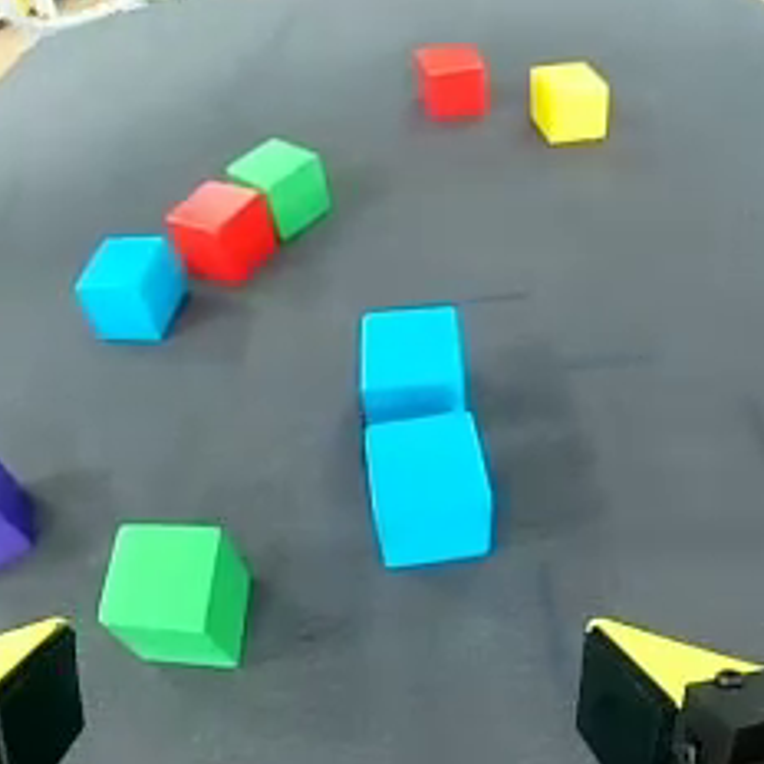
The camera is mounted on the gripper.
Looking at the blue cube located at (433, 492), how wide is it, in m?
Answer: 0.03
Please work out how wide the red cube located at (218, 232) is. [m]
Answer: 0.04
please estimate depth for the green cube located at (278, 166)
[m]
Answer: 0.29
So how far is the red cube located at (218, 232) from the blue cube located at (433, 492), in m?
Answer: 0.15
